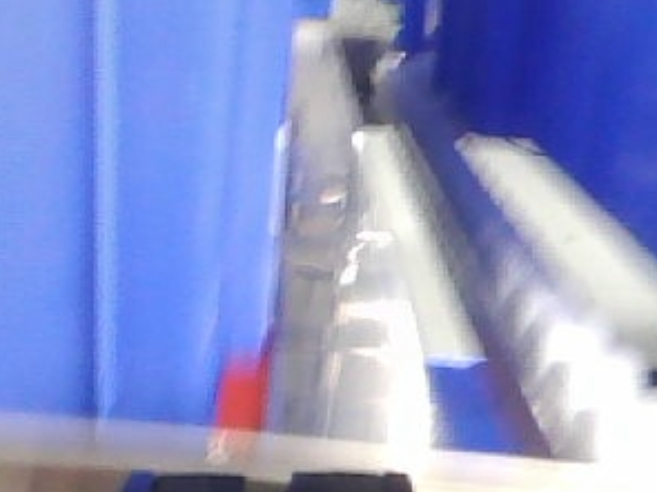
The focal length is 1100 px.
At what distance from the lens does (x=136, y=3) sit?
0.747 feet

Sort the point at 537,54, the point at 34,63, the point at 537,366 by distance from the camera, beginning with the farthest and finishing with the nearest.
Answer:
1. the point at 537,54
2. the point at 537,366
3. the point at 34,63

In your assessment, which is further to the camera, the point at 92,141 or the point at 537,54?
the point at 537,54

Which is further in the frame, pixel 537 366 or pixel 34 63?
pixel 537 366

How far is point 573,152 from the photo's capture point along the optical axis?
62.8 cm

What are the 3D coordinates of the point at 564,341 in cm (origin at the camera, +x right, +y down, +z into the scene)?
(8.9, 3.6, 42.9)

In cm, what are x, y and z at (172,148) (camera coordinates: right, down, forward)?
(-3.4, -2.2, 24.1)

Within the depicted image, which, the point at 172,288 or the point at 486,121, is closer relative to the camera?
the point at 172,288

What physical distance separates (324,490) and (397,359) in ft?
0.85

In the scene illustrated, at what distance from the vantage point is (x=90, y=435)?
0.827 feet

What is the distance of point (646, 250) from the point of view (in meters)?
0.51

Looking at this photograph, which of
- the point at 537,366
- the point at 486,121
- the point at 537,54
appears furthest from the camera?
the point at 486,121

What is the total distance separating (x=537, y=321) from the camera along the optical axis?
0.44m

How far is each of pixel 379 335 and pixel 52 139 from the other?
17.1cm

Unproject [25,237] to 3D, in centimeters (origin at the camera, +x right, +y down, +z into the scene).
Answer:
(-6.8, -0.2, 24.5)

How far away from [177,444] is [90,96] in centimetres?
8.3

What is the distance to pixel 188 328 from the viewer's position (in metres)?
0.25

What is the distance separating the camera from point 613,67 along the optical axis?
54.6 cm

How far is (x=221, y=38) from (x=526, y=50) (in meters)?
0.50

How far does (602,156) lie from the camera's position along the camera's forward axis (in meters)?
0.57

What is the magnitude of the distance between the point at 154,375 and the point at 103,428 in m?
0.02

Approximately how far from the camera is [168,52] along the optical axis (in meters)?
0.23

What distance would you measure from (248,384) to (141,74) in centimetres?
8.0
